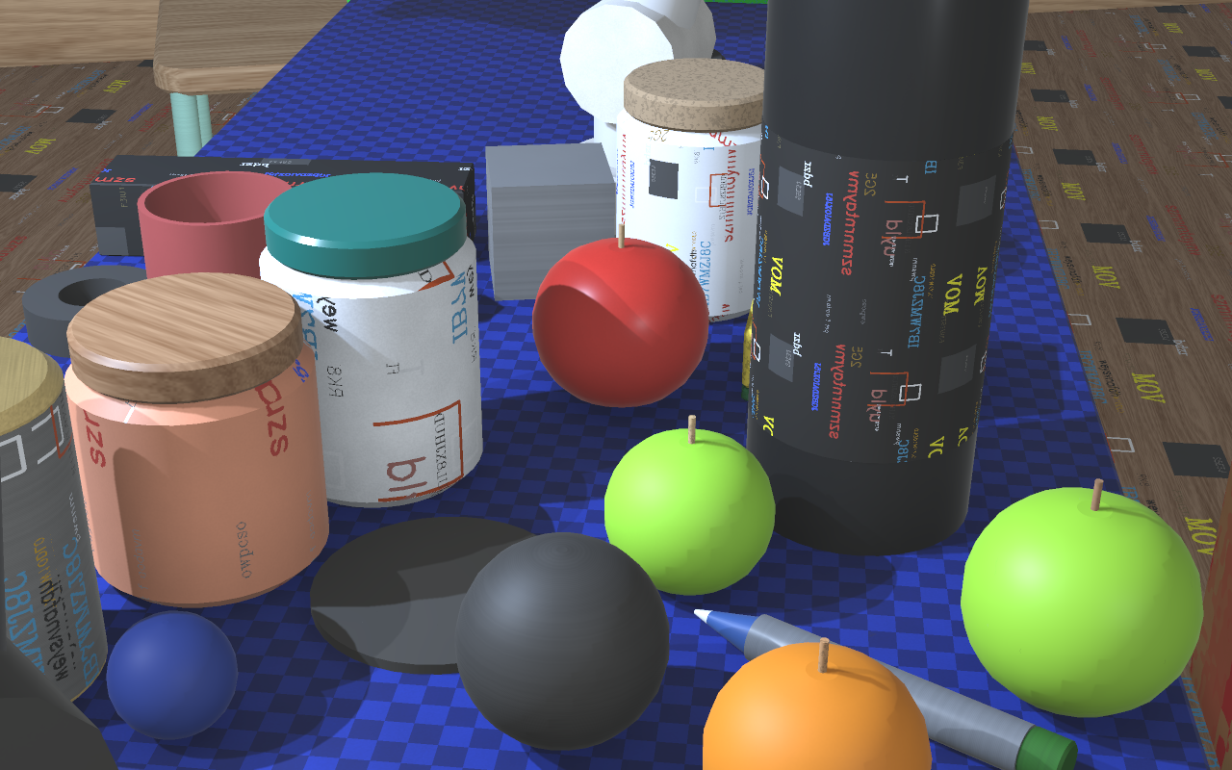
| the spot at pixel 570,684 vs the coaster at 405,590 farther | The coaster at 405,590. |
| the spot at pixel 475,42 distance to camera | 48.6 inches. |
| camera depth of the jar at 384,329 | 23.9 inches. |
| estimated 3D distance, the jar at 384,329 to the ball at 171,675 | 6.3 inches. |
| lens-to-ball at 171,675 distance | 19.7 inches. |
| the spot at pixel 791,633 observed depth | 21.6 inches. |
